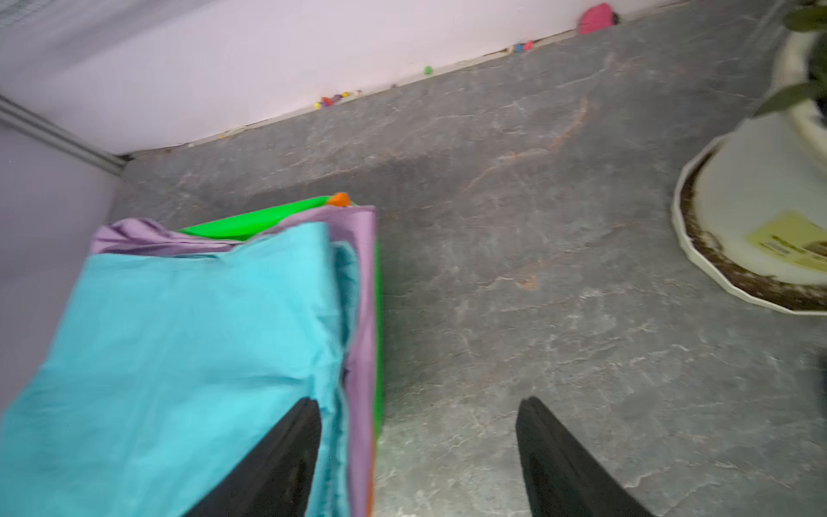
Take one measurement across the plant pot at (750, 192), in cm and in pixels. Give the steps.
True size ≈ 13.7 cm
Edge pixels: (749, 119), (749, 301)
Size in the image = 301 - 119 = 182 px
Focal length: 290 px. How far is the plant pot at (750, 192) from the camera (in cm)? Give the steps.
Depth = focal length · true size / size in the image = 290 · 13.7 / 182 = 21.8 cm
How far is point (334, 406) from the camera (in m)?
0.180
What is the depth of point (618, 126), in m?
0.328
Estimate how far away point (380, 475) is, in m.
0.296
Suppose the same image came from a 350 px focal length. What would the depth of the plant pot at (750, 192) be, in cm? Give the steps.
Depth = focal length · true size / size in the image = 350 · 13.7 / 182 = 26.3 cm
